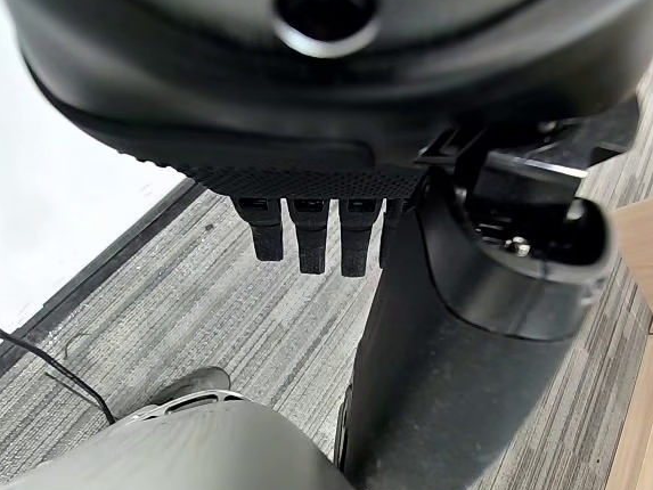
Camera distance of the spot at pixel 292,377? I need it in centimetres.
60.7

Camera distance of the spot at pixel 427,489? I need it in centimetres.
7.5

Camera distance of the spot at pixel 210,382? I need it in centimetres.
55.2

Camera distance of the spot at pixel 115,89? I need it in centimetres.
5.4

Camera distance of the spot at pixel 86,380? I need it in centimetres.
51.1

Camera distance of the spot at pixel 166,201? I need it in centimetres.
56.6

